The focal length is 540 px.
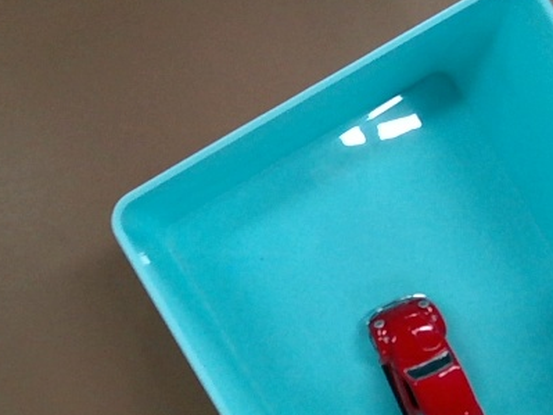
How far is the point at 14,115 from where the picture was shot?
351 millimetres

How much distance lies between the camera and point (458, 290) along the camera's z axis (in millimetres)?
362

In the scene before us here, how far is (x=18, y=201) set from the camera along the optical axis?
34.6 centimetres

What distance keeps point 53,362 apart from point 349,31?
0.972ft

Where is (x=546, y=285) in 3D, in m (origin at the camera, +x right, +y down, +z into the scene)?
(0.182, 0.053, 0.366)

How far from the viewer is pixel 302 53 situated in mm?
369

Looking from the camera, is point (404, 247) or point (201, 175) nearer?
point (201, 175)

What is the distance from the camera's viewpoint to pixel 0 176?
1.138 feet

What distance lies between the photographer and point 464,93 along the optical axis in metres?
0.369

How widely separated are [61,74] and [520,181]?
1.020 feet

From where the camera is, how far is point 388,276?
359 millimetres

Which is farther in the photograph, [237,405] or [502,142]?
[502,142]

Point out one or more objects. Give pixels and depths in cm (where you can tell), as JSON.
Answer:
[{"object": "box wall", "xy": [221, 372]}, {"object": "toy", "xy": [430, 379], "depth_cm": 31.9}]

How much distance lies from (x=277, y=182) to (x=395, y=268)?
97 mm

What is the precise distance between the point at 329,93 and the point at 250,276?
0.134 meters

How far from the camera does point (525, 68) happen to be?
1.010ft

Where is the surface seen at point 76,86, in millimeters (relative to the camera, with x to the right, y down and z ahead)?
(-132, -80, 356)

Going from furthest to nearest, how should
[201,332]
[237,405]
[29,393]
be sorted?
[29,393], [201,332], [237,405]
